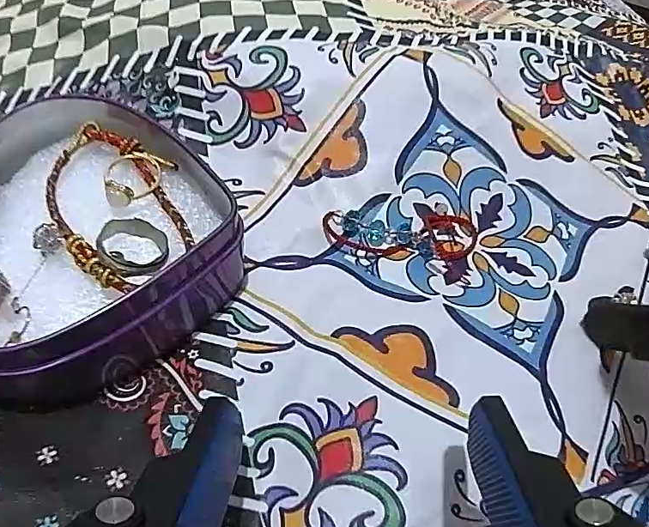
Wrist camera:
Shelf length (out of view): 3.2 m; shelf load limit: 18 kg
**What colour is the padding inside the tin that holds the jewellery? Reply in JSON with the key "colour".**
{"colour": "white"}

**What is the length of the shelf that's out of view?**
The shelf is 3.2 m long.

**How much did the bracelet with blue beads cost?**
Can't tell from the photo.

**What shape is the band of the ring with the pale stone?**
Round, like a hoop.

**Give me the depth of the heart-shaped purple tin near (x=81, y=274). (in millimeters) Reply in plain English.**
Its depth is about 140 millimeters.

